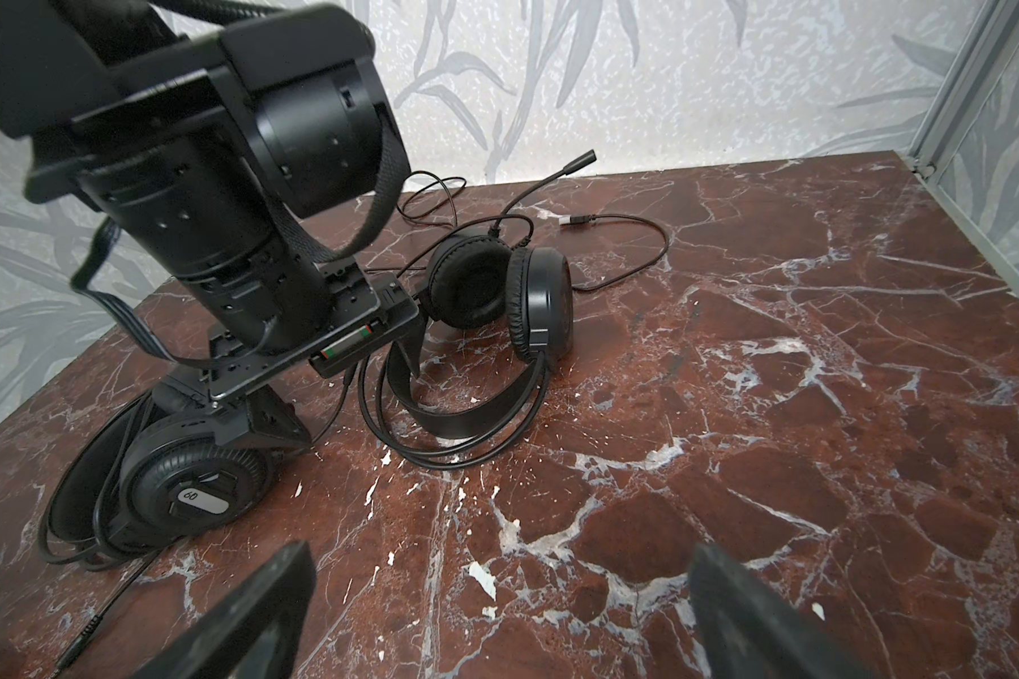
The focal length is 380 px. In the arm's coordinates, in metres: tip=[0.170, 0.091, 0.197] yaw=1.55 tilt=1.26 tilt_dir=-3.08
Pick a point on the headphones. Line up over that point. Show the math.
Headphones: pixel (179, 463)
Going straight down, the gripper lands at: (570, 668)
Gap right in the picture ≈ -0.263 m
Gap up in the picture ≈ 0.112 m
Picture right, in the arm's axes = (cos(yaw), sin(yaw)) = (cos(1.55), sin(1.55)) = (0.021, 1.000)
Picture up, in the arm's axes = (-sin(yaw), cos(yaw)) = (-1.000, 0.021)
Move = gap right · picture right + gap up · picture up = -0.263 · (0.021, 1.000) + 0.112 · (-1.000, 0.021) = (-0.118, -0.261) m
Target = tip + move = (0.170, 0.091) + (-0.118, -0.261) = (0.052, -0.170) m
Distance to move = √((-0.118)² + (-0.261)²) = 0.286 m
Lined up already (within 0.02 m)? 0.286 ≥ 0.02, so no
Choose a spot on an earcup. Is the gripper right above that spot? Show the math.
Earcup: pixel (466, 270)
Going straight down, the gripper lands at: (570, 668)
Gap right in the picture ≈ -0.053 m
Gap up in the picture ≈ 0.282 m
Picture right, in the arm's axes = (cos(yaw), sin(yaw)) = (cos(1.55), sin(1.55)) = (0.021, 1.000)
Picture up, in the arm's axes = (-sin(yaw), cos(yaw)) = (-1.000, 0.021)
Move = gap right · picture right + gap up · picture up = -0.053 · (0.021, 1.000) + 0.282 · (-1.000, 0.021) = (-0.283, -0.047) m
Target = tip + move = (0.170, 0.091) + (-0.283, -0.047) = (-0.113, 0.044) m
Distance to move = √((-0.283)² + (-0.047)²) = 0.287 m
Lined up (within 0.02 m)? 0.287 ≥ 0.02, so no
